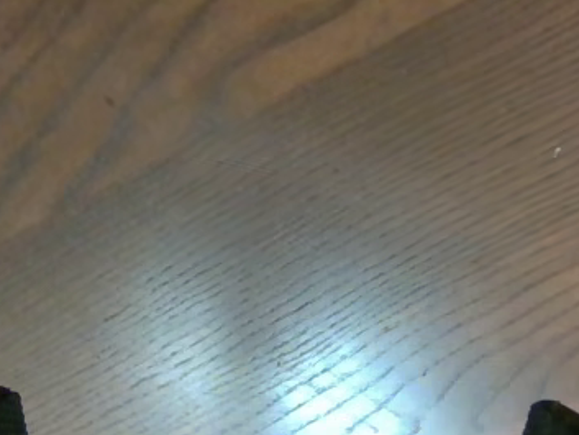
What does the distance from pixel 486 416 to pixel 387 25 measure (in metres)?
0.18

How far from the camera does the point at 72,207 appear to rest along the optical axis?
22.0cm

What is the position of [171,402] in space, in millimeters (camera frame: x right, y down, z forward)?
(-56, 88, 247)

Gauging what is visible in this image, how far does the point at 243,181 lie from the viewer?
216 millimetres

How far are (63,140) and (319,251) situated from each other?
11.4 cm

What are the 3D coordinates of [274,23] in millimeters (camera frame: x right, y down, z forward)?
(-6, -71, 198)

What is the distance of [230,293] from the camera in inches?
9.05

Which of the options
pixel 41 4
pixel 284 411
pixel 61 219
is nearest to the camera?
pixel 41 4

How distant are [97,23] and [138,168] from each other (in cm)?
5.6

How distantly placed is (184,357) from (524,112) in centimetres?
17.5

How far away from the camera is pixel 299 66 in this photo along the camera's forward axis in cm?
20.3

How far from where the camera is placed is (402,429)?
248 millimetres

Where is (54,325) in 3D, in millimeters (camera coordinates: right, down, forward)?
(-107, 50, 237)

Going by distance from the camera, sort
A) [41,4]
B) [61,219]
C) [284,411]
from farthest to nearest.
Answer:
[284,411], [61,219], [41,4]

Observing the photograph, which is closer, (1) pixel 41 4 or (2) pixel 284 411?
(1) pixel 41 4

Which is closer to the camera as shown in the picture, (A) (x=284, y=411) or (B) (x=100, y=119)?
(B) (x=100, y=119)

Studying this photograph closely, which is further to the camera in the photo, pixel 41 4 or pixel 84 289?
pixel 84 289

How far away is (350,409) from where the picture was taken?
9.65 inches

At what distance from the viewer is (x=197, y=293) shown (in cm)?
23.0

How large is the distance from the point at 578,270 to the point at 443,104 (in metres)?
0.09

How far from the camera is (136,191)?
21.8 centimetres

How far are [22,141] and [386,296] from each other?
0.538 feet

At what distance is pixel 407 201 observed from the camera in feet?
0.71
